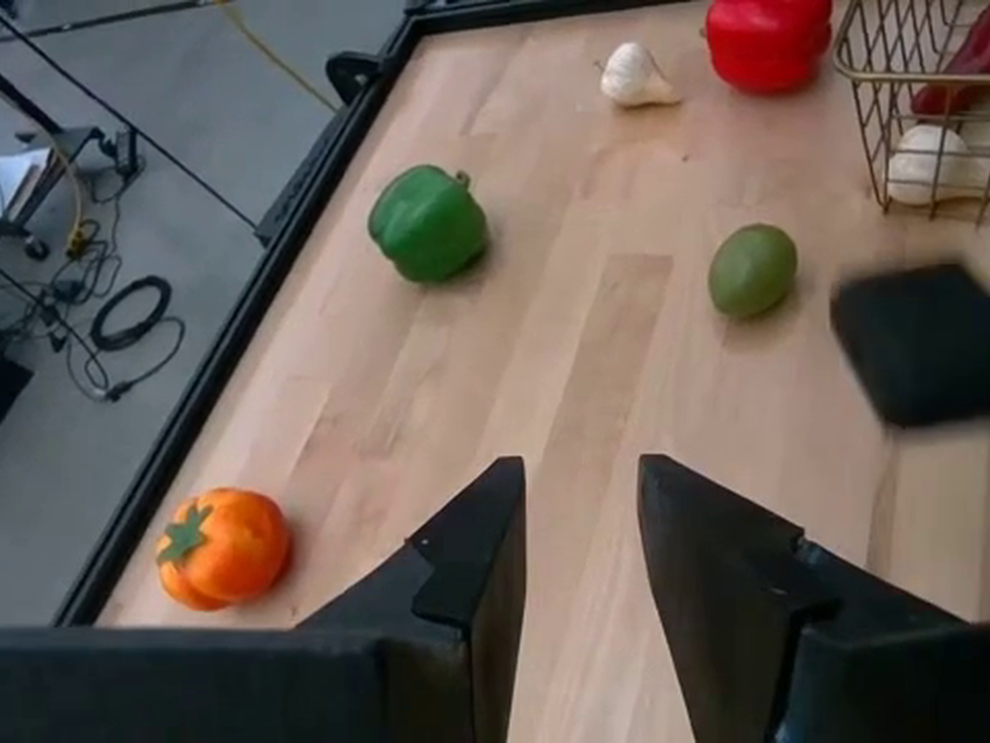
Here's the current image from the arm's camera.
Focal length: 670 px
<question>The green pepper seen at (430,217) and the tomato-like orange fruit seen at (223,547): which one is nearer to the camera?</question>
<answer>the tomato-like orange fruit</answer>
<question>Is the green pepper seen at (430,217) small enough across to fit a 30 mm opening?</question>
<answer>no</answer>
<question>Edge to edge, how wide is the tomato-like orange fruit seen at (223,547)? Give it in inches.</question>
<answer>~3.2 in</answer>
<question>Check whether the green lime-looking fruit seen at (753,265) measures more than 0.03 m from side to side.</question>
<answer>yes</answer>
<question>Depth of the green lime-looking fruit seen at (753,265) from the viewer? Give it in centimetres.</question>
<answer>~39.5 cm</answer>
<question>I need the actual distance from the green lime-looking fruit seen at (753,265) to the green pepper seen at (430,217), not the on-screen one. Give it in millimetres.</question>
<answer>~228 mm</answer>
